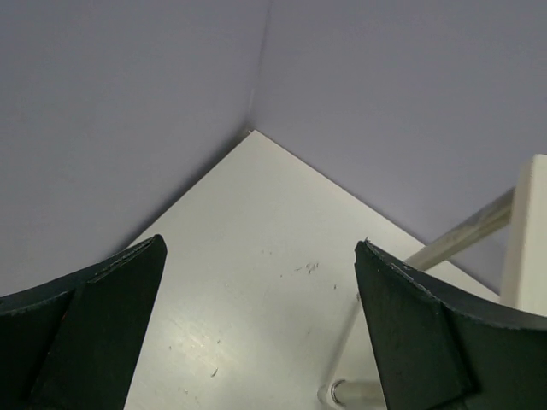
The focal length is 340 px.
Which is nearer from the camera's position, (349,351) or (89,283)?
(89,283)

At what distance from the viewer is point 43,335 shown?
0.07 meters

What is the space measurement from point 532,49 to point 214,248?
1.541 feet

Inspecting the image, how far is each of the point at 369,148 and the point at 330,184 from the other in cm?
11.9

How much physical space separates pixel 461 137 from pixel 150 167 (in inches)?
16.73

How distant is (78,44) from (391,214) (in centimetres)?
53.8

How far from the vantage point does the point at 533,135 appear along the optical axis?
0.40m

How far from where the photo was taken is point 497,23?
0.34m

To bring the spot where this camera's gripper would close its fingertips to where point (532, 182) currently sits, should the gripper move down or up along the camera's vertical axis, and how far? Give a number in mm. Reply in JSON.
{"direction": "up", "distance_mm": 36}

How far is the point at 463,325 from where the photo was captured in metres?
0.07

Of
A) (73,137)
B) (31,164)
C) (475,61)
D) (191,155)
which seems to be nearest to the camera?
(31,164)

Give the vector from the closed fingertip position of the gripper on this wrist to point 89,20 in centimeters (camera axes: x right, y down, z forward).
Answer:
(-13.4, -16.0, 10.4)

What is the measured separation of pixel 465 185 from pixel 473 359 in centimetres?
50.1

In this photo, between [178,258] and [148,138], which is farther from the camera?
[178,258]

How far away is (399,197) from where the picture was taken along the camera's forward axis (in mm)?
582

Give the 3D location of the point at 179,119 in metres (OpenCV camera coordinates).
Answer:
(-0.124, -0.117, 0.445)

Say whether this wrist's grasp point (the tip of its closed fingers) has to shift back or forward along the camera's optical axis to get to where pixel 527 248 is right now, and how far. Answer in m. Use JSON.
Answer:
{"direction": "forward", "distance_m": 0.063}

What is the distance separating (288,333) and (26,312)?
46.3cm

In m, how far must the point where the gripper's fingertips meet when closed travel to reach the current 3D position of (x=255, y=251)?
0.40

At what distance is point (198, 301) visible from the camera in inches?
19.38

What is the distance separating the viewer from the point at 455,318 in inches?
2.73

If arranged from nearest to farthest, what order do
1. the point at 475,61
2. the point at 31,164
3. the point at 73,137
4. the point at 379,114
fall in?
the point at 31,164
the point at 73,137
the point at 475,61
the point at 379,114

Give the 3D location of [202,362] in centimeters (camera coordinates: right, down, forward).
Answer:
(-9.4, 21.2, 45.4)

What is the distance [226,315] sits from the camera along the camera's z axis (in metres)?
0.49

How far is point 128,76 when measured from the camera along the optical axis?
1.056 feet

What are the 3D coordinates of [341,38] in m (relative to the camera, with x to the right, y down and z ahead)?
(0.093, -0.227, 0.449)

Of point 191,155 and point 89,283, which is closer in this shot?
point 89,283
